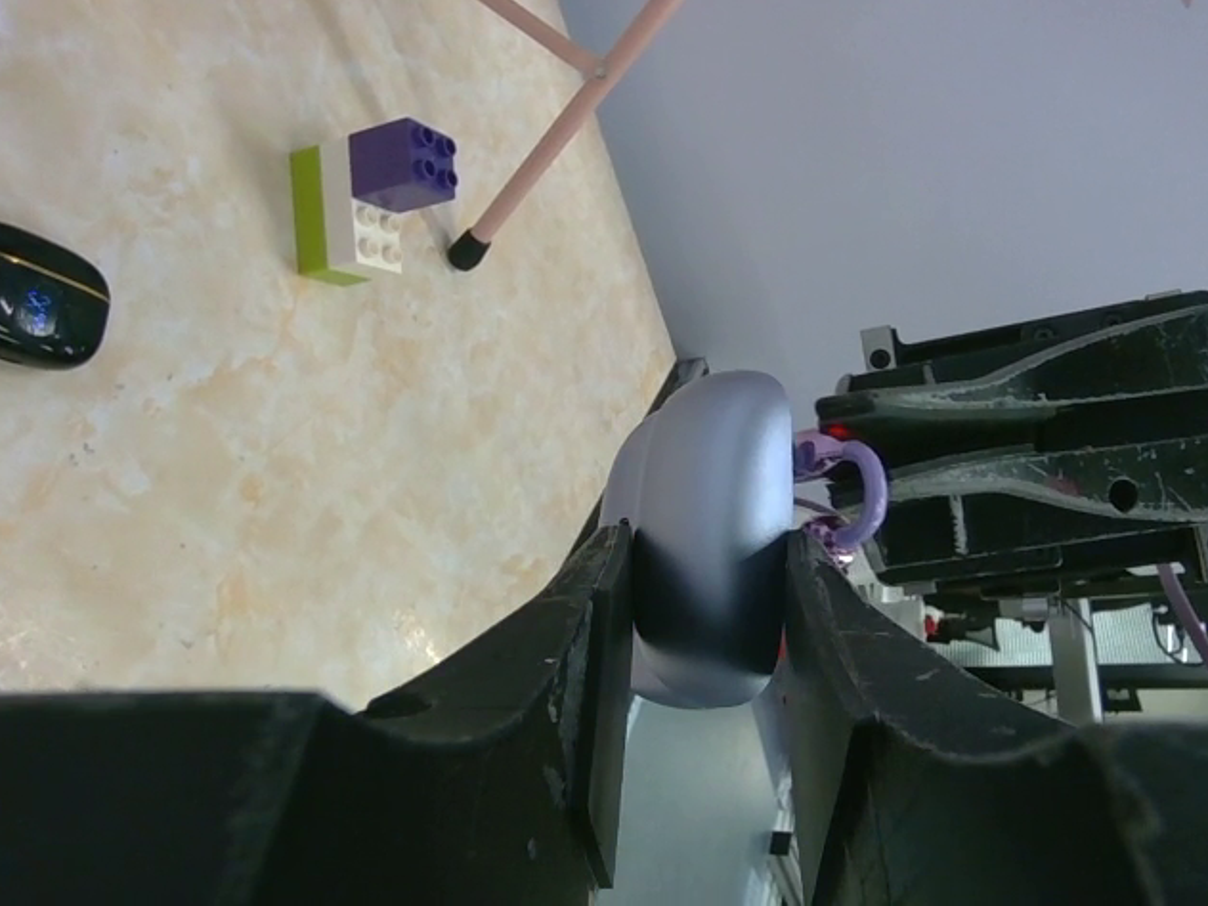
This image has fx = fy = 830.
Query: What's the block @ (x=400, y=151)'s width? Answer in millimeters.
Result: My estimate is 49 mm.
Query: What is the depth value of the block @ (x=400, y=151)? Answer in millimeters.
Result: The depth is 393 mm.
